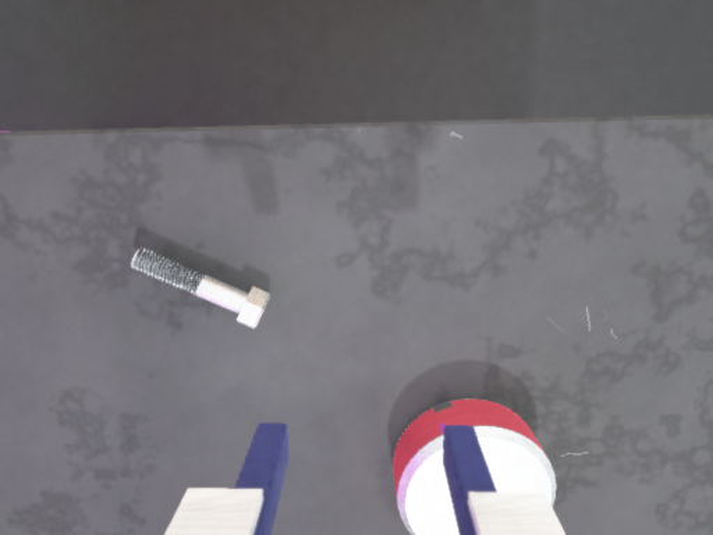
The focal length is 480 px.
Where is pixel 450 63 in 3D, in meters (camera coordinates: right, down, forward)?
(0.170, -0.369, 0.866)

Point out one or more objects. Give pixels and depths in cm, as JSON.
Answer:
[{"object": "can", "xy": [500, 447], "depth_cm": 24.4}, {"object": "bolt", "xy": [204, 286], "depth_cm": 24.0}]

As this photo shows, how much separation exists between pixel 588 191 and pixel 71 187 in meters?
0.26

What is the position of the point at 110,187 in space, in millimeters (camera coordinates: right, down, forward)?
(-124, -40, 241)

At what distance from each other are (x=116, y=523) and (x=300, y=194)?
0.769 ft

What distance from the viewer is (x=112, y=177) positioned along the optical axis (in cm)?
24.0

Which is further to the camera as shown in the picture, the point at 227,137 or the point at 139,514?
the point at 139,514

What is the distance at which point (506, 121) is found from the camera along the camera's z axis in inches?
9.28

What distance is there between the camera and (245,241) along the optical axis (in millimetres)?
249

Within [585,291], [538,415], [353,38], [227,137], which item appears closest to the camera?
[227,137]

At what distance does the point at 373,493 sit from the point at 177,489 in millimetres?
119

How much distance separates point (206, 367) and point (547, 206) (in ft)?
0.67

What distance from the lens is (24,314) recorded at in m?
0.26

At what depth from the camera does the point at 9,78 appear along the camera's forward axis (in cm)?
86.3

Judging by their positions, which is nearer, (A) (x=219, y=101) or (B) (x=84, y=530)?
(B) (x=84, y=530)

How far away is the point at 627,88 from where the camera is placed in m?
0.88

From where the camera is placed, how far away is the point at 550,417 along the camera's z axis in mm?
279

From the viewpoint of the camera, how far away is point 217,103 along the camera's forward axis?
879 millimetres
